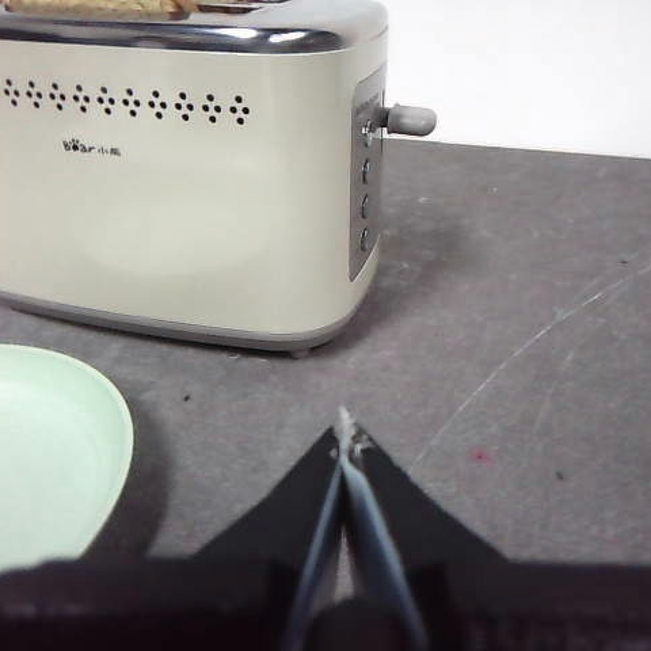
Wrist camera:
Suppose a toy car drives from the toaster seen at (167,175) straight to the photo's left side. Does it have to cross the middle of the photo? no
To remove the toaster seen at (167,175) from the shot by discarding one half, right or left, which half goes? left
